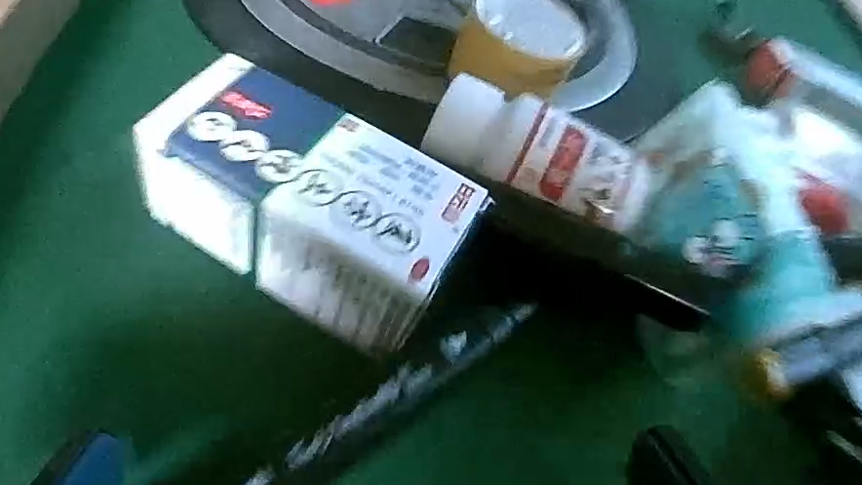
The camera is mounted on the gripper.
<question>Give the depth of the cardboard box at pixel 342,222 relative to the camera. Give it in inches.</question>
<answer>Estimated at 4.8 inches.</answer>
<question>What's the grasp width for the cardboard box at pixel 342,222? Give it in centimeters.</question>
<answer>Best guess: 4.5 centimeters.</answer>
